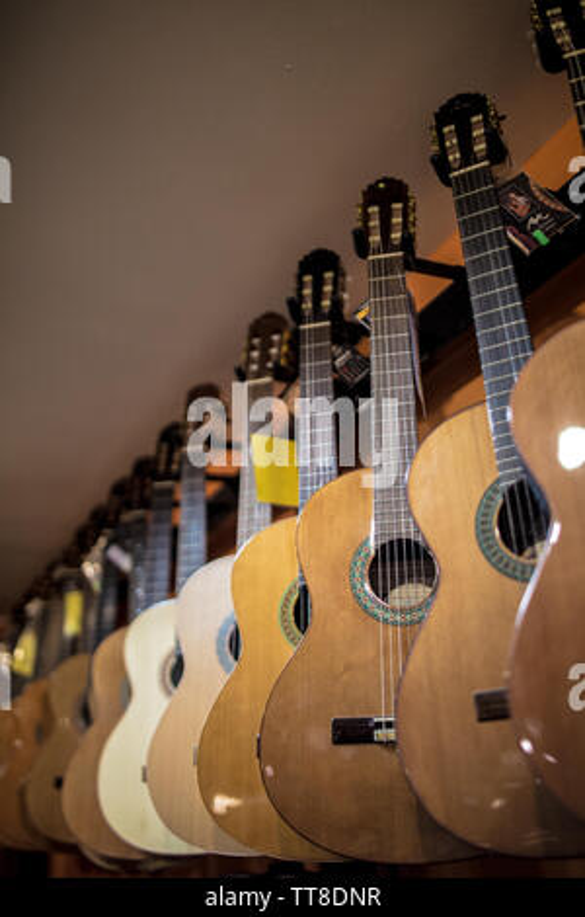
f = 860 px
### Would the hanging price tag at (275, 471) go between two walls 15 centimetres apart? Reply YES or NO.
YES

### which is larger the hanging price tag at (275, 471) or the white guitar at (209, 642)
The white guitar

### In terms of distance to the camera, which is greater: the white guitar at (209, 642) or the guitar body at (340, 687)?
The white guitar

